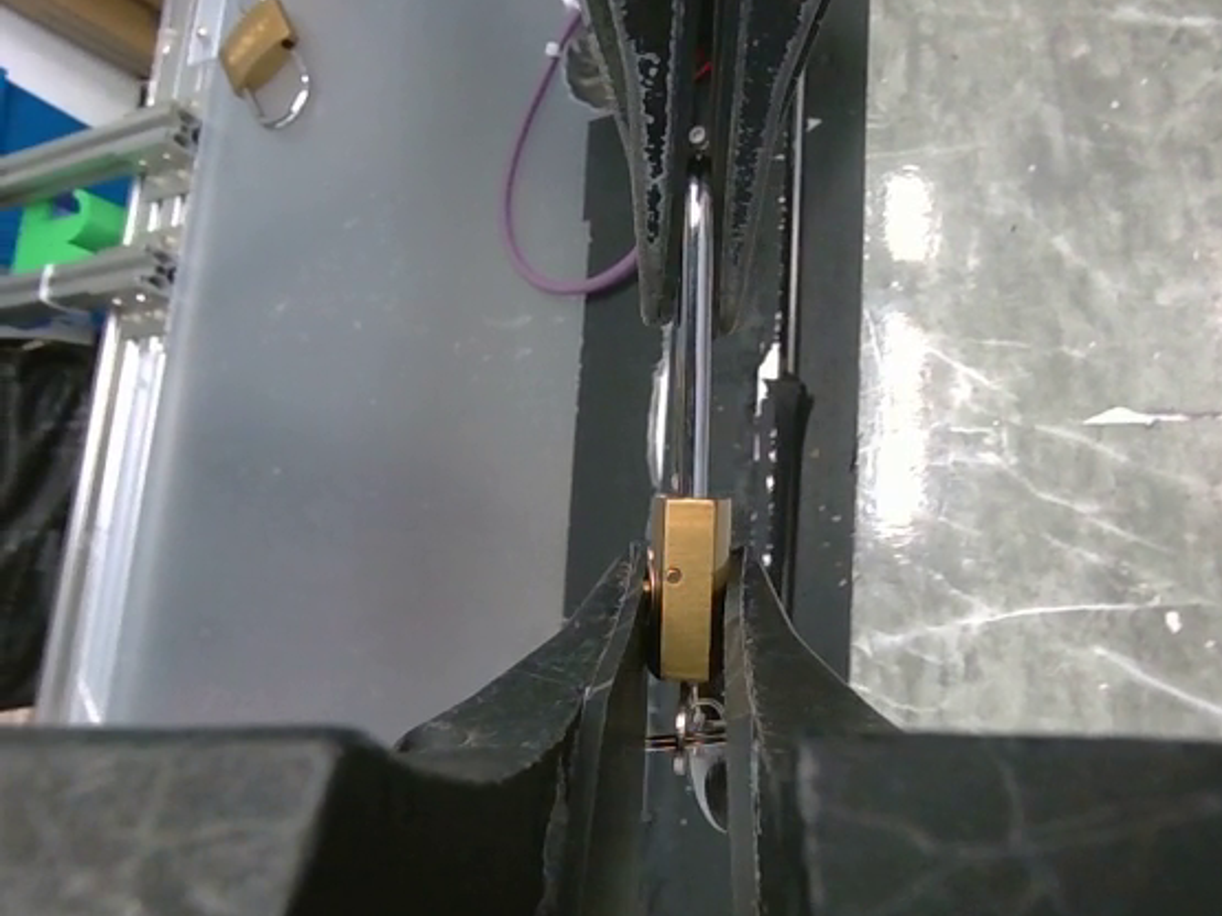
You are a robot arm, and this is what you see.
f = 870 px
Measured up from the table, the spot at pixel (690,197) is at 0.291 m.
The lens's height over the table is 0.395 m.
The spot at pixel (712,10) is 0.306 m above the table.
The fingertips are 0.260 m off the table.
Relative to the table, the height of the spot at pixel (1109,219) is 0.000 m.
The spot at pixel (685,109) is 0.301 m above the table.
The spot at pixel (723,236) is 0.285 m above the table.
